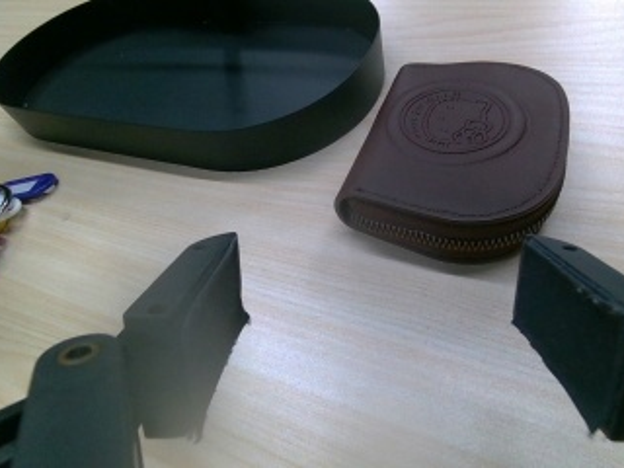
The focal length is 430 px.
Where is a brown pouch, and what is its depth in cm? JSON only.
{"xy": [451, 188], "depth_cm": 16.6}
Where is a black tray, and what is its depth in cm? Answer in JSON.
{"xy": [233, 96], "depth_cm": 27.8}
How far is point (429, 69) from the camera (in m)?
0.218
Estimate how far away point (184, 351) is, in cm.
6.8
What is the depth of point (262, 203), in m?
0.217
